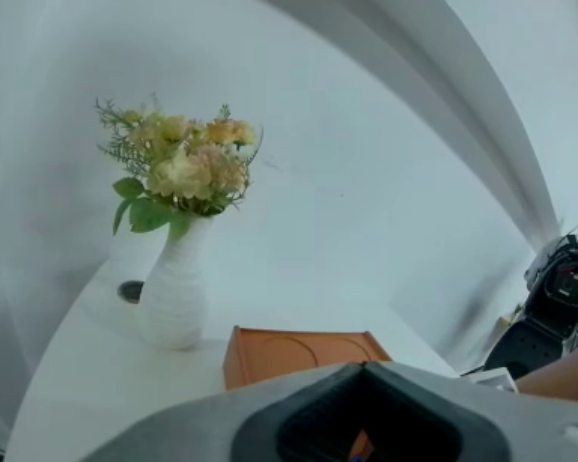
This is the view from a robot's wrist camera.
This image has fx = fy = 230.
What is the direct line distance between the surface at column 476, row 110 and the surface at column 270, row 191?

Approx. 68.0 centimetres

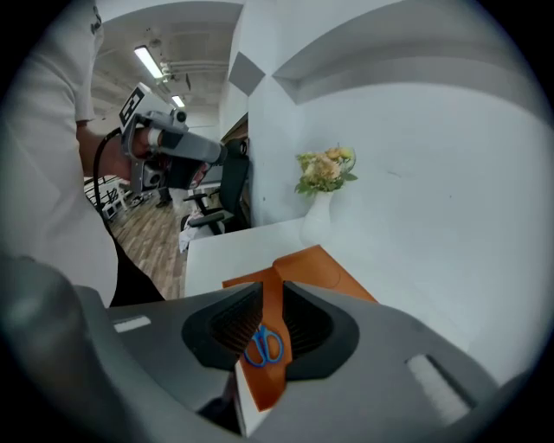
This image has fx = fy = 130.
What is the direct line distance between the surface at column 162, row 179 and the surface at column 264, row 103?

Approx. 70.0 centimetres

